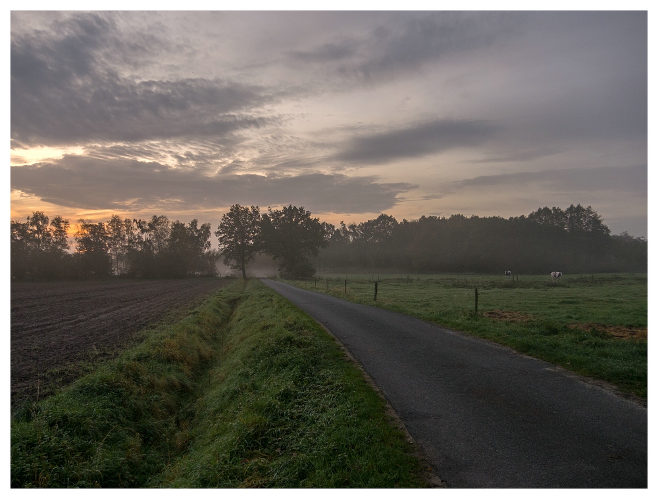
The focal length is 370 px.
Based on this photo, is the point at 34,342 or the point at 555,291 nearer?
the point at 34,342

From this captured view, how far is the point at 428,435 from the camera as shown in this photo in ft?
19.3

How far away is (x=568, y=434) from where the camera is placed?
573 cm

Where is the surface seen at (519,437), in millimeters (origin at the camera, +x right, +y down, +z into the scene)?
(2916, 2881, 5695)

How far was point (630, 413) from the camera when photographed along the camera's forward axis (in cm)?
644

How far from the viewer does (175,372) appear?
40.3 ft

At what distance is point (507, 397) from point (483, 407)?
0.81m

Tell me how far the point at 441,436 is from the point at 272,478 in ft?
8.69

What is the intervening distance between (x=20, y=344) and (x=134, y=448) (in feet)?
40.3

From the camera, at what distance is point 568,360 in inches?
382

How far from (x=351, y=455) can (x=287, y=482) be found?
37.7 inches

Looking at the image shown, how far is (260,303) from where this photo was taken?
2622cm

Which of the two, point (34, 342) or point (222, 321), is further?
point (222, 321)

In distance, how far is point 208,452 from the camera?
6.73 m

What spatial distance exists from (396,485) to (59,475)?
5617 millimetres

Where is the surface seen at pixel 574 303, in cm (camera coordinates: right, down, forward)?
(1696, 372, 2567)

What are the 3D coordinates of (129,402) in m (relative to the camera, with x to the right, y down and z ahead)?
(-4.93, 3.79, 9.19)

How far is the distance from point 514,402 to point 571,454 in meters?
1.96

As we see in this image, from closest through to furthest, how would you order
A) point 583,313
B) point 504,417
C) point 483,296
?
point 504,417 → point 583,313 → point 483,296

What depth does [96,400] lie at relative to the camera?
8664mm

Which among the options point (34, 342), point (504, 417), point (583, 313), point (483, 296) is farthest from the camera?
point (483, 296)

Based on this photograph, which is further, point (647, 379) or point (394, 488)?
point (647, 379)

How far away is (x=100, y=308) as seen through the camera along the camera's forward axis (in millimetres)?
29859
